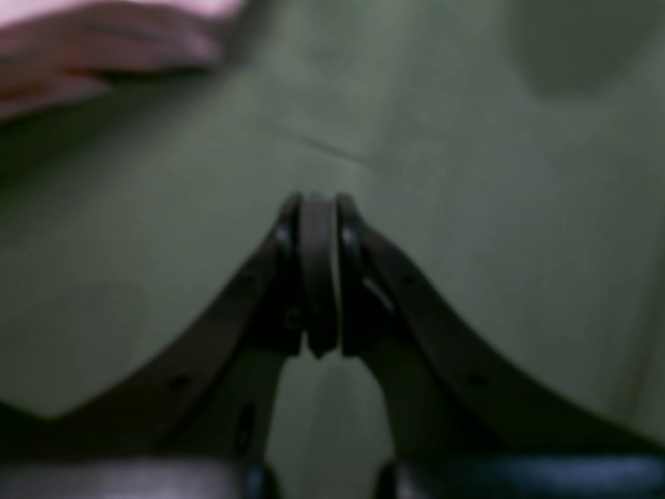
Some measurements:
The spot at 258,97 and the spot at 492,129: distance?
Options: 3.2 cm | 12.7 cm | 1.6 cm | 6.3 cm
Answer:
12.7 cm
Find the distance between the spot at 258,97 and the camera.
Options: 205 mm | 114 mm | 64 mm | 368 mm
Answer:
205 mm
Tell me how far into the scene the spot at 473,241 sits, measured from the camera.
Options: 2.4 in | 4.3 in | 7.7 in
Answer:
7.7 in
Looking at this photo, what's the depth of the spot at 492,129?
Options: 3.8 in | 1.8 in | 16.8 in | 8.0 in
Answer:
8.0 in
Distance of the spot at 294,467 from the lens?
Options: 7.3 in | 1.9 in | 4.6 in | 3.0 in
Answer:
7.3 in
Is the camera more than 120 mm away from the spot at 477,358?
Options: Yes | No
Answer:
No
